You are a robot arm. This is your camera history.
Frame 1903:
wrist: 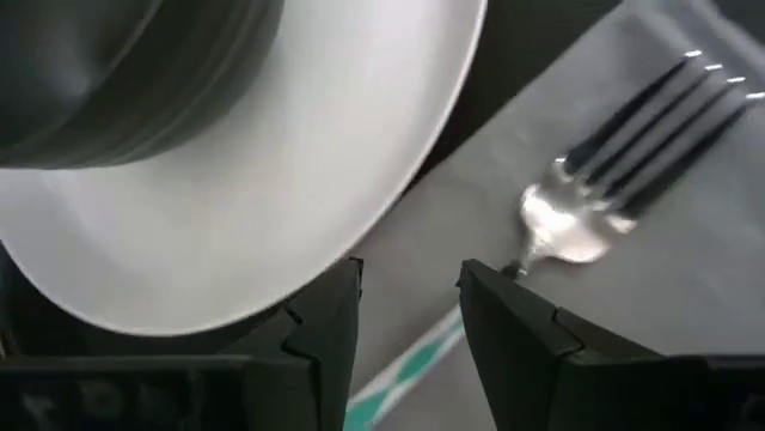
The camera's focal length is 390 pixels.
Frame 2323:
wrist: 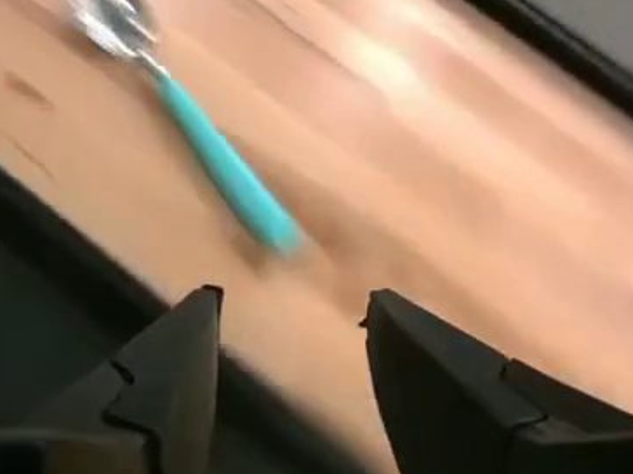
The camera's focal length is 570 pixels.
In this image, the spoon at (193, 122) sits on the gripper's left.
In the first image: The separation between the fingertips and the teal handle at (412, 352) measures 3.7cm.
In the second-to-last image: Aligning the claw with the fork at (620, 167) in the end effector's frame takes 6.4cm right and 2.7cm up.
